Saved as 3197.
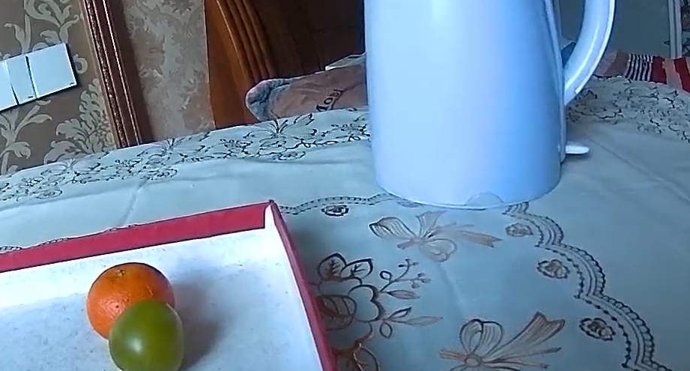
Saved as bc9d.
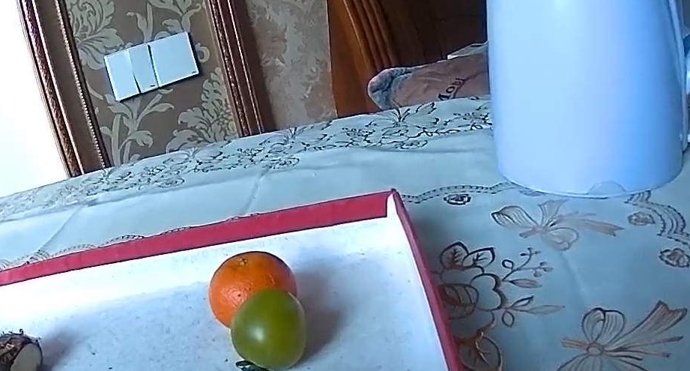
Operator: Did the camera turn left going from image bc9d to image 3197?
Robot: no
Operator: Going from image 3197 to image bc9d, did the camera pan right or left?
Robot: left
